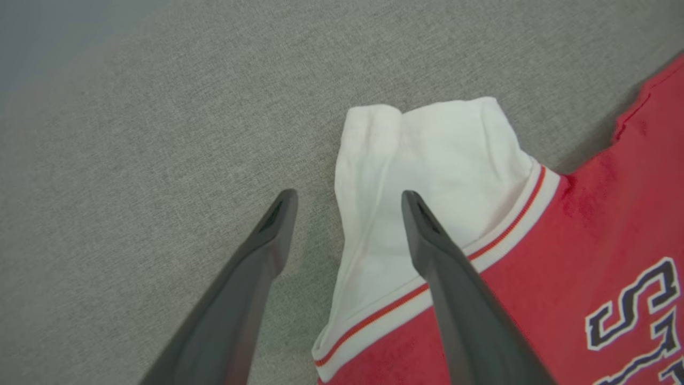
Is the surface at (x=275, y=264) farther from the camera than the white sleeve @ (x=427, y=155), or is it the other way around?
The white sleeve @ (x=427, y=155)
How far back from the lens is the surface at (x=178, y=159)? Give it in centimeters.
Approximately 16.0 centimeters
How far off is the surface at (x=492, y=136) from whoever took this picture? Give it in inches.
Approximately 5.5 inches
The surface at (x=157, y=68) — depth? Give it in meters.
Approximately 0.173 meters
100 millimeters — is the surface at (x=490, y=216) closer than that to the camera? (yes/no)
No
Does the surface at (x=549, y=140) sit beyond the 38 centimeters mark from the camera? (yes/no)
No
